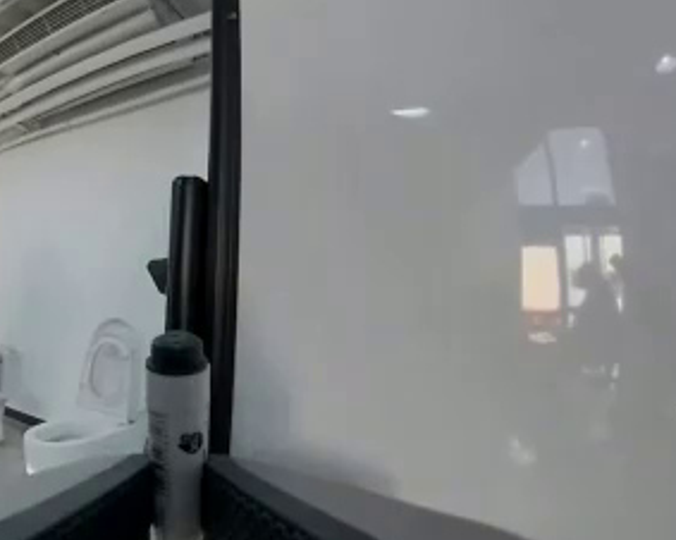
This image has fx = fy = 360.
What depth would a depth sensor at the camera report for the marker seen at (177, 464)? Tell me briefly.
Depth: 8.7 cm.
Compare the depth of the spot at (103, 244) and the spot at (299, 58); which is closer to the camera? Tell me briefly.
The spot at (299, 58).
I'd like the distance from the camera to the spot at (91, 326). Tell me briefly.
Looks like 198.6 cm.
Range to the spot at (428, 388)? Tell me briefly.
That's 18.0 cm.
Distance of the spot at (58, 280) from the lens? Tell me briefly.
The spot at (58, 280) sits about 204.9 cm away.
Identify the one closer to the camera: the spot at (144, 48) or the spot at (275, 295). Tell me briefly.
The spot at (275, 295), it seems.
